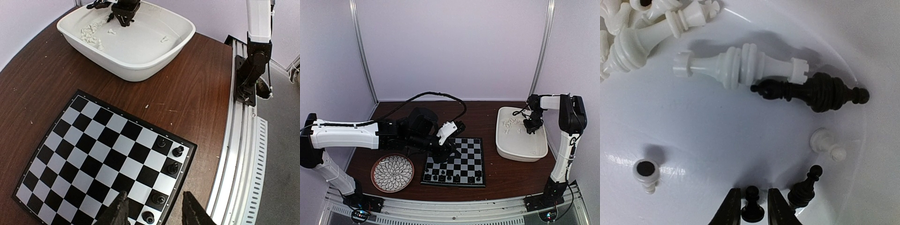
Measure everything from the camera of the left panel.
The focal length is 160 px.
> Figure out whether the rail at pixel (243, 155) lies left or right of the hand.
right
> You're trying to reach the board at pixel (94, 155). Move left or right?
left
